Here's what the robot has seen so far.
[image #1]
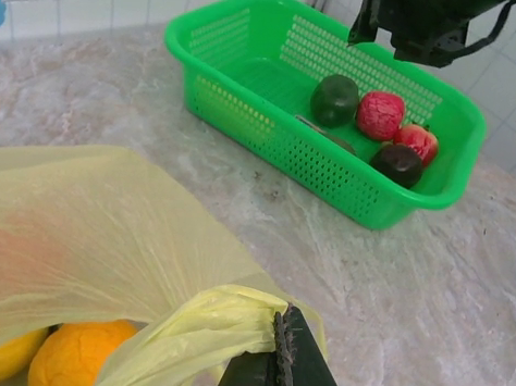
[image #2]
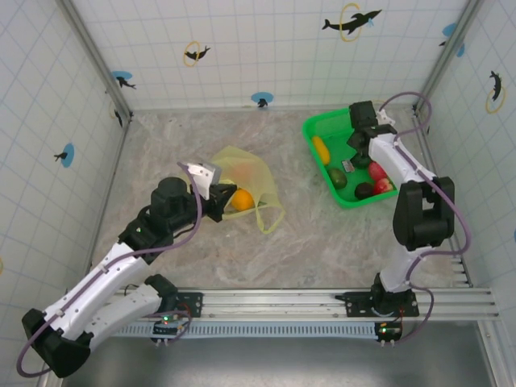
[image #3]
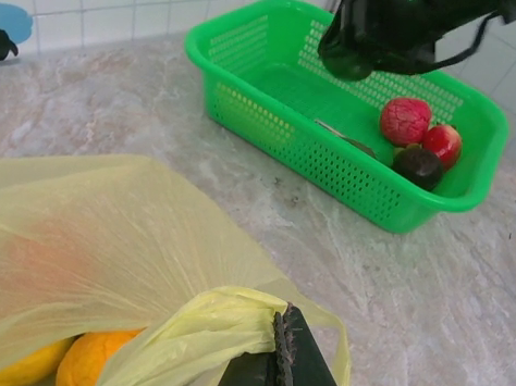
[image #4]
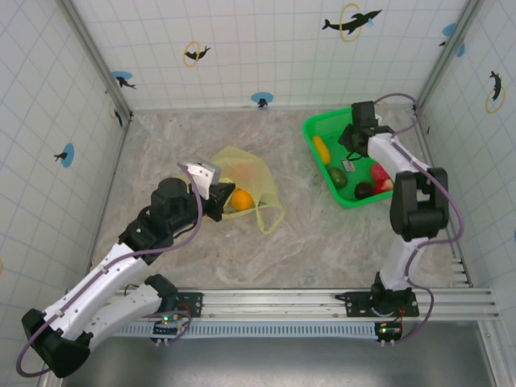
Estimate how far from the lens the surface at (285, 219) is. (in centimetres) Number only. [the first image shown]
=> 46.8
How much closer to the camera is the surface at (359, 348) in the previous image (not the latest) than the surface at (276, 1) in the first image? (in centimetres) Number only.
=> 23.3
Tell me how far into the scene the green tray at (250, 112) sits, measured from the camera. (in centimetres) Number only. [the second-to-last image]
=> 47.9
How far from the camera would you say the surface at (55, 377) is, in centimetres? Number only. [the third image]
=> 30.9
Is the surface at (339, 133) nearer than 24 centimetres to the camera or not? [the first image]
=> no
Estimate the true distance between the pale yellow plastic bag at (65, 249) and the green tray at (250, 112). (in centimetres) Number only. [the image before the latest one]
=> 27.6
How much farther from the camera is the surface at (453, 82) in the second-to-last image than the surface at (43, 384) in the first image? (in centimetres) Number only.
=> 30.3
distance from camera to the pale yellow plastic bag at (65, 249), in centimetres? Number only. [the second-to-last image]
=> 25.6
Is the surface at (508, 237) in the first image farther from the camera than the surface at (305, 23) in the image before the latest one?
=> no
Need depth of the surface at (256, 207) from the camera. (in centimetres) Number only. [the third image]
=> 46.9
